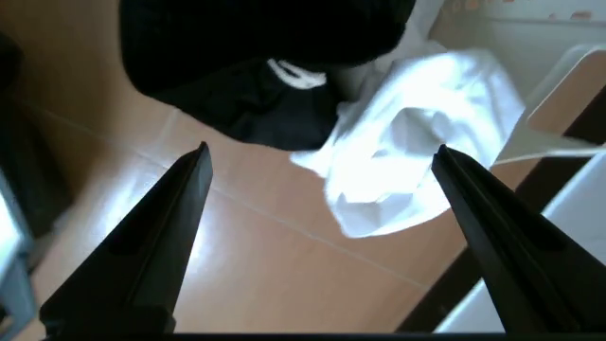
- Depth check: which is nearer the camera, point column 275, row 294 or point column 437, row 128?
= point column 437, row 128
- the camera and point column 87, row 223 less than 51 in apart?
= Yes
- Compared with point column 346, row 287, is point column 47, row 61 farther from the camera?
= No
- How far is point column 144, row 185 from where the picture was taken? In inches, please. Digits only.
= 24.5
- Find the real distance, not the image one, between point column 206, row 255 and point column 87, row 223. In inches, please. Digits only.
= 9.9
